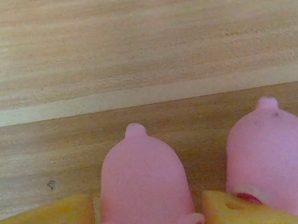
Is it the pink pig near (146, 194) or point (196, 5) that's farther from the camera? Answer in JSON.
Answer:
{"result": "point (196, 5)"}
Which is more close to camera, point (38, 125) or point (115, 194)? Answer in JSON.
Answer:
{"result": "point (115, 194)"}
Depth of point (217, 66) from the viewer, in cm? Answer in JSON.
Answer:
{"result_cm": 13.8}
